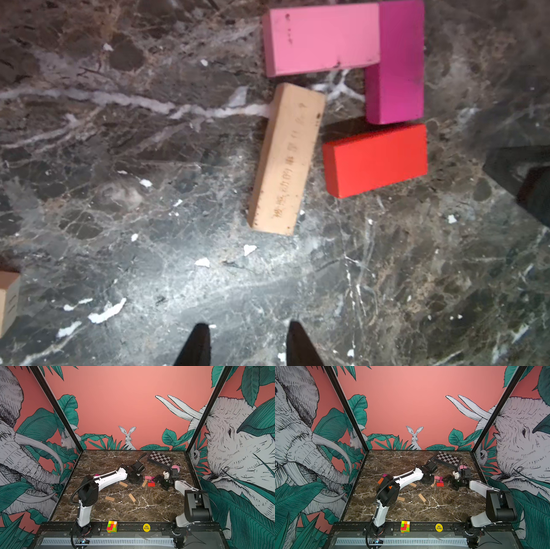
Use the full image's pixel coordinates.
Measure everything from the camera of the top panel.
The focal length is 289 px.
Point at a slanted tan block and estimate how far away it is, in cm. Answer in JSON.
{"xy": [290, 159], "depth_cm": 15.6}
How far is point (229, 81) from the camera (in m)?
0.15
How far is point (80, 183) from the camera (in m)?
0.15
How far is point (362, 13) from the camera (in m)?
0.15
